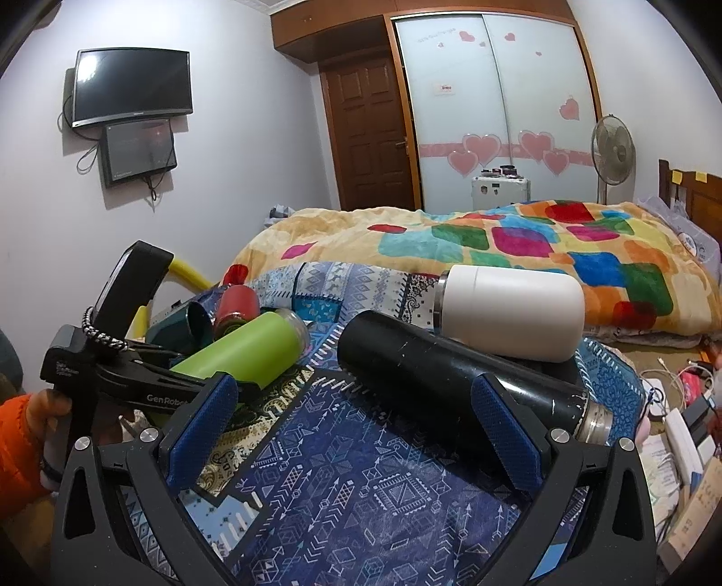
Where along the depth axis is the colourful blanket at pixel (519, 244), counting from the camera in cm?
59.1
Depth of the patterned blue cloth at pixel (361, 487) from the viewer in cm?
14.9
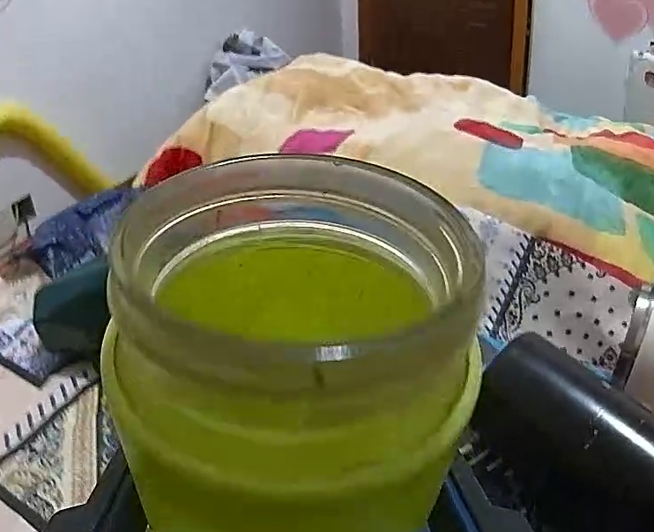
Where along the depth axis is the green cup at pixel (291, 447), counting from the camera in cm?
6.5
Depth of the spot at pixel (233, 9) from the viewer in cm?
189.6
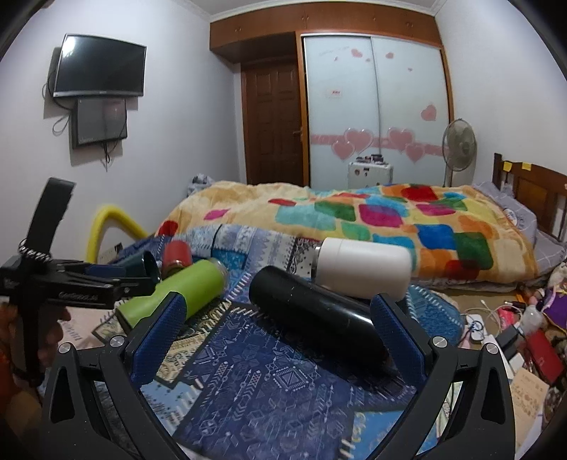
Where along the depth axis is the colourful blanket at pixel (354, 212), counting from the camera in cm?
72.5
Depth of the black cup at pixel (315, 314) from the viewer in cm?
21.0
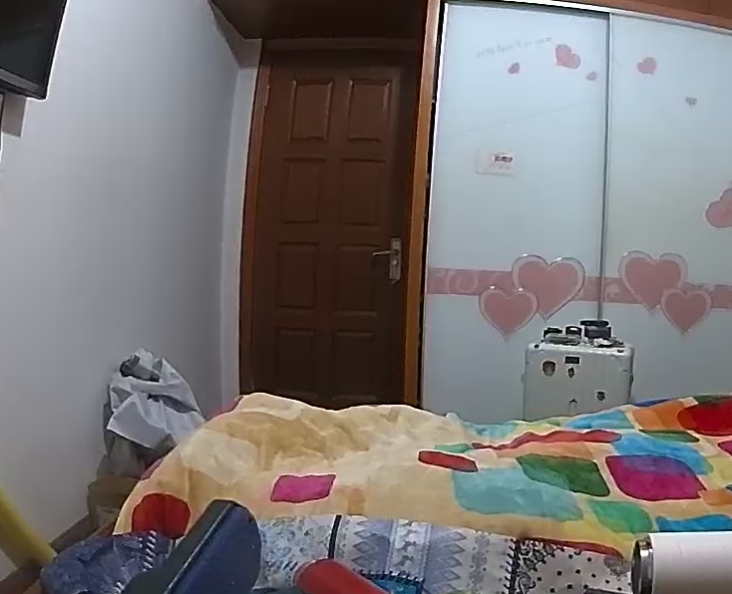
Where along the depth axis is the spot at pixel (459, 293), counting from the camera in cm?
235.5
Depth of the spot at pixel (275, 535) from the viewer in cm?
73.9
